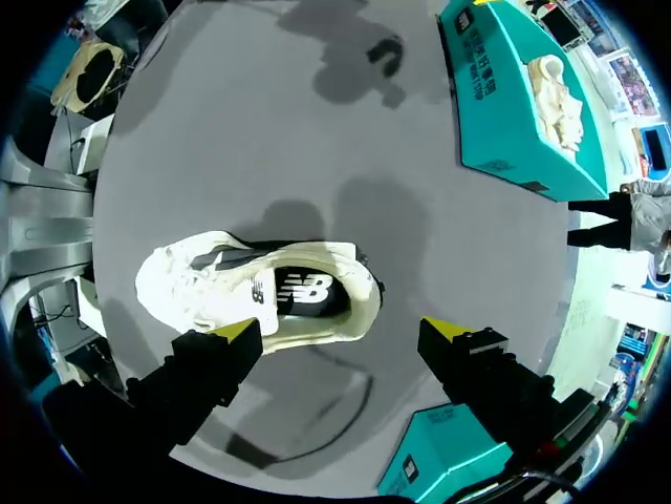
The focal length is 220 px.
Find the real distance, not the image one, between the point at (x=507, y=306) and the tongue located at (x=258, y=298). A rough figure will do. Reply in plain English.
A straight line from the point at (x=507, y=306) to the tongue located at (x=258, y=298) would be 38 cm long.
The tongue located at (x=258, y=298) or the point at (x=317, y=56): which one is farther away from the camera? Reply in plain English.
In this photo, of the tongue located at (x=258, y=298) and the point at (x=317, y=56), the more distant one is the point at (x=317, y=56).
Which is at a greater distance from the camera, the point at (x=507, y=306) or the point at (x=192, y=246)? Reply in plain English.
In this photo, of the point at (x=507, y=306) and the point at (x=192, y=246), the more distant one is the point at (x=507, y=306).
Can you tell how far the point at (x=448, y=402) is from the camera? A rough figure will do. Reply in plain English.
The z-distance from the camera to the point at (x=448, y=402) is 29 cm.
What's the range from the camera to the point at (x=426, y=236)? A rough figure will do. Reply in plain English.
The camera sees the point at (x=426, y=236) at a depth of 26 cm.
